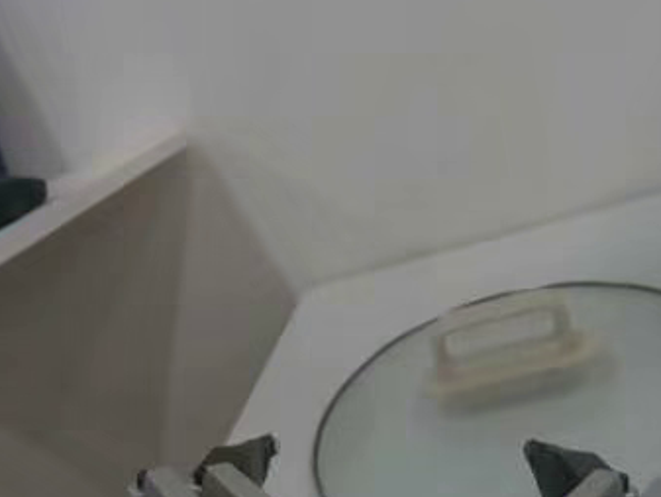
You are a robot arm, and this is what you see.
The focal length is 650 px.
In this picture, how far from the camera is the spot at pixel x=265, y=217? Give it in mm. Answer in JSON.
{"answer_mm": 711}
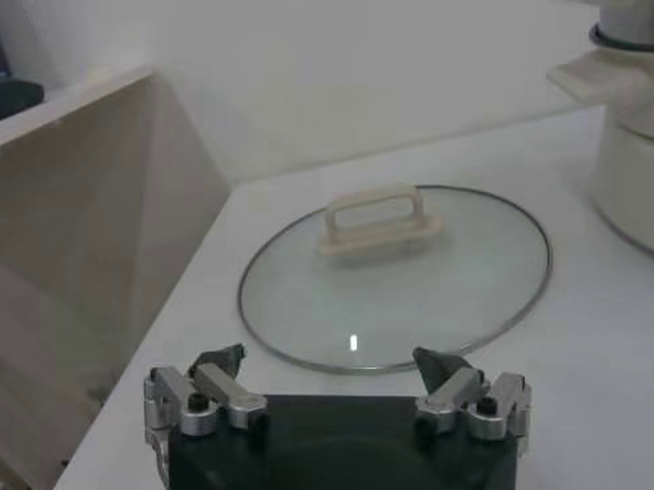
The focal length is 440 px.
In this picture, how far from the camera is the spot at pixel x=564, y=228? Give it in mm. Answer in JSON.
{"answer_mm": 386}
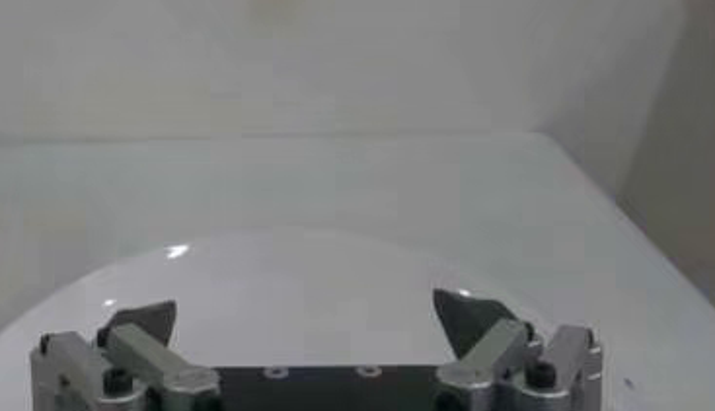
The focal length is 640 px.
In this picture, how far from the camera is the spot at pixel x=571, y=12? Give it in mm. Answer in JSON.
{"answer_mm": 603}
